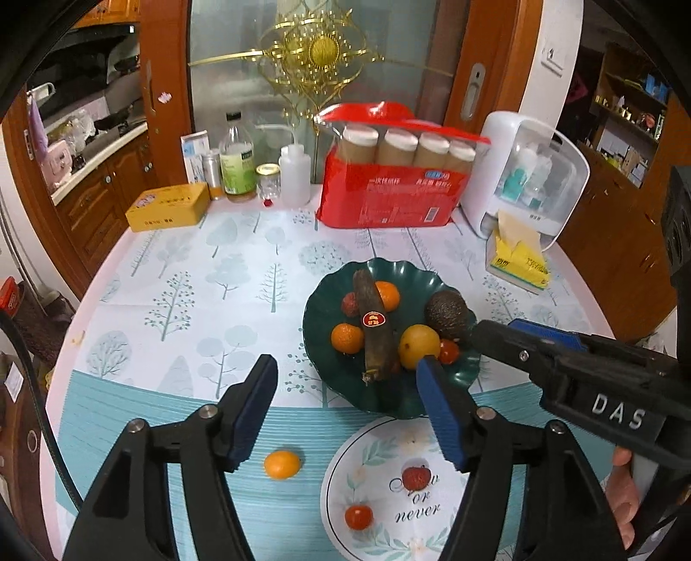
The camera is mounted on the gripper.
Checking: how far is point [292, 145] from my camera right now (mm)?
446 mm.
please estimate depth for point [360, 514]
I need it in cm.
18.7 cm.
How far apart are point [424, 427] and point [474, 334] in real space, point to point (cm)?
19.6 cm.
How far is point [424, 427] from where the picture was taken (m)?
0.273 m.
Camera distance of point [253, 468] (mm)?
224 mm.
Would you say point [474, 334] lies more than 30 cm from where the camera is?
Nope.
